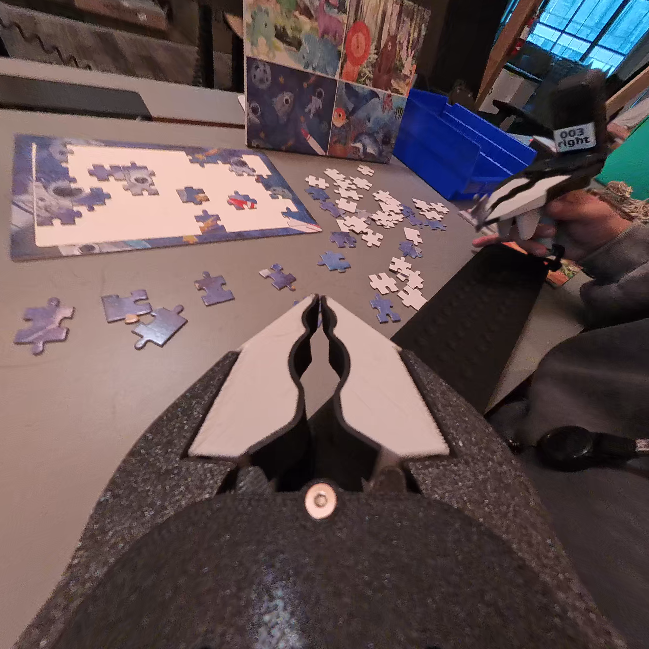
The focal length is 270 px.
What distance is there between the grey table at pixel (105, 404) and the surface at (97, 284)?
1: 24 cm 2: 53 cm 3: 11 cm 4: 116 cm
3

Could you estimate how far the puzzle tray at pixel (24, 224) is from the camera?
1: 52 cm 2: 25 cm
2

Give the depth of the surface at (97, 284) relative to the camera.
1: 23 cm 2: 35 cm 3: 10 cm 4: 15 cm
1

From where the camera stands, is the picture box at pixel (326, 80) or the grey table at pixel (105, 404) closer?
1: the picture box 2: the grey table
2

